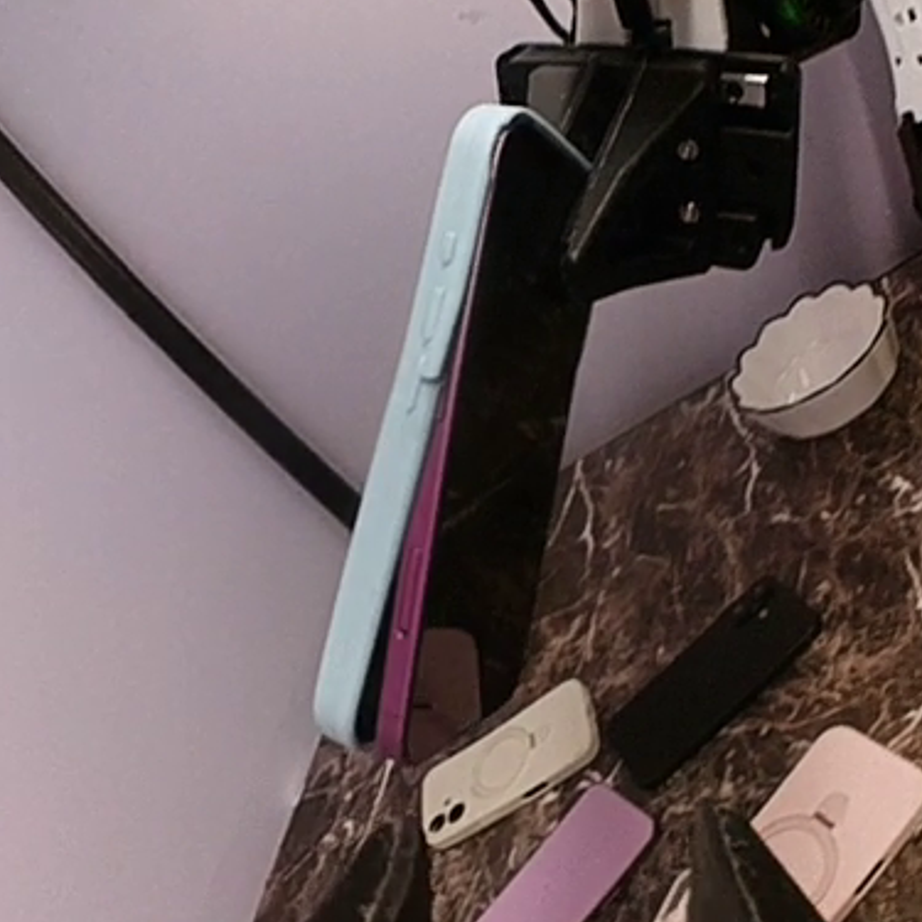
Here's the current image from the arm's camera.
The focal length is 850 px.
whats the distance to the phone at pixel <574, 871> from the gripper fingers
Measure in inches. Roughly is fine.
About 16 in.
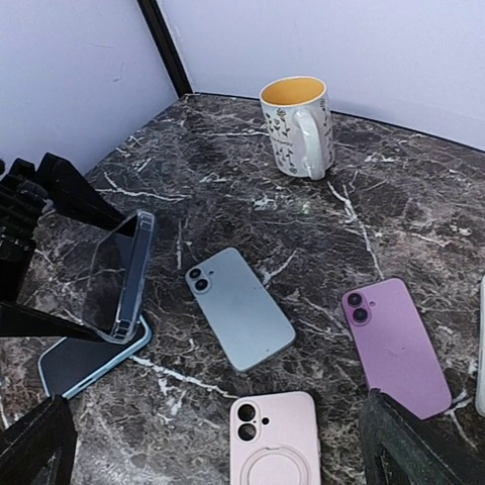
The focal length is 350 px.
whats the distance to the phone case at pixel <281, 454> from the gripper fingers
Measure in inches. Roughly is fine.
About 8 in.
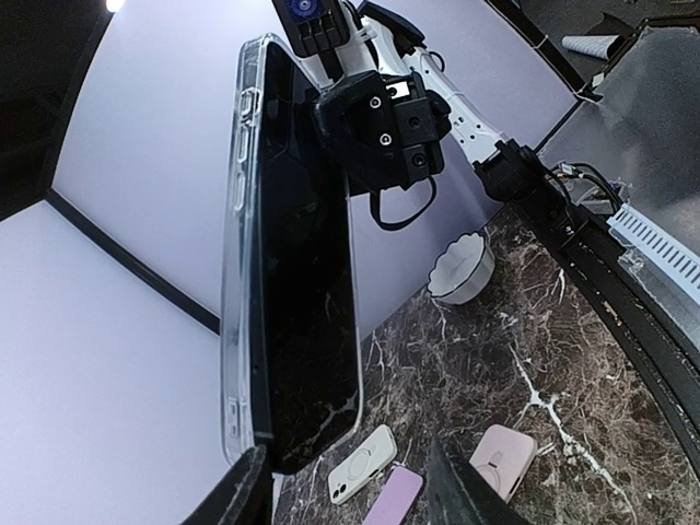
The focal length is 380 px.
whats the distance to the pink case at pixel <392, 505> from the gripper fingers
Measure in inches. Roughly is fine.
About 17 in.
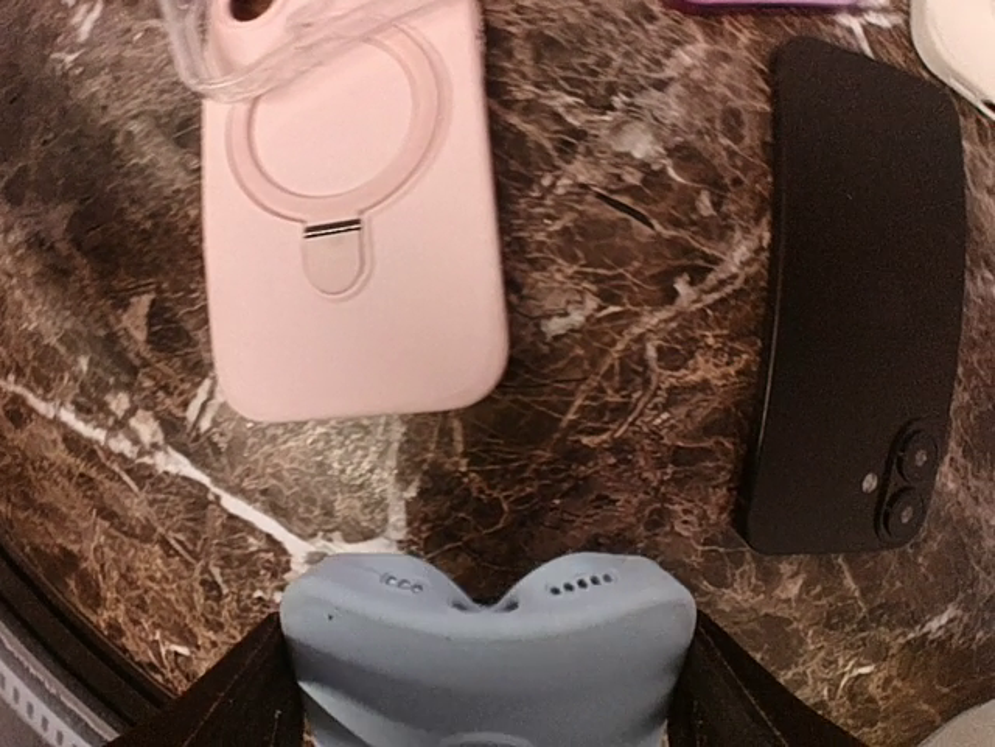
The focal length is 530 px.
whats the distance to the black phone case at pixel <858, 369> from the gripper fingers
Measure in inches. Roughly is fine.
About 5 in.
